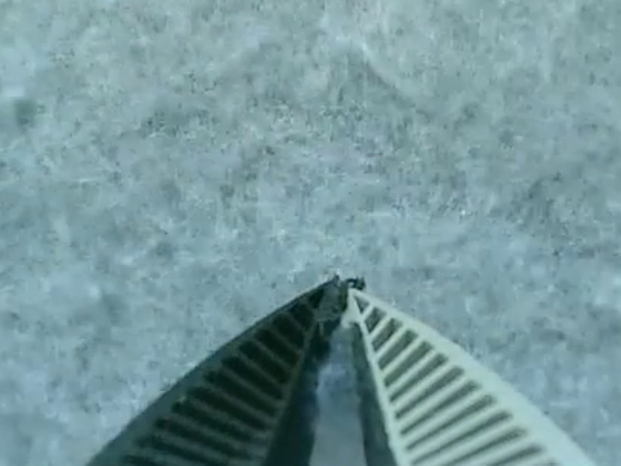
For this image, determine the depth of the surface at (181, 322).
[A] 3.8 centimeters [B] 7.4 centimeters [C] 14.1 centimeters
[C]
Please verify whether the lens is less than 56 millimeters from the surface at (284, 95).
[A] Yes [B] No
[B]
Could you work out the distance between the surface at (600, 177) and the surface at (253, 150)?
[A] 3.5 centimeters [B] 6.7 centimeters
[B]
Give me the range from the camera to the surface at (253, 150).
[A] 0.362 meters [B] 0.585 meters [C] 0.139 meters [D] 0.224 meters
[C]
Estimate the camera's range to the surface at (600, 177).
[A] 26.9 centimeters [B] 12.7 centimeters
[B]
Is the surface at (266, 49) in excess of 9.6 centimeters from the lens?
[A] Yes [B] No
[A]
